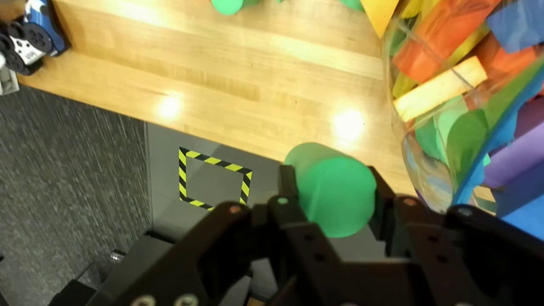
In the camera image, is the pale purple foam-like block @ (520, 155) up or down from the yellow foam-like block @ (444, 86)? down
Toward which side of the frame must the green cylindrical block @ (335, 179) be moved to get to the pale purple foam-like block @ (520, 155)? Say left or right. right
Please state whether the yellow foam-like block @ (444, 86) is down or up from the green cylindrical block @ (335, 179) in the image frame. up
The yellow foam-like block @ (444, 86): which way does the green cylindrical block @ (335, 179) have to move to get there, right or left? right
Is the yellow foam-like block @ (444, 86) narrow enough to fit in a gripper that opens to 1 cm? Nope
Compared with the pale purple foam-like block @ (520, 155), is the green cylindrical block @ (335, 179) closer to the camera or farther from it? closer
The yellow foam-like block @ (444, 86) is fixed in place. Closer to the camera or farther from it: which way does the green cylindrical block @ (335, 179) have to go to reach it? farther
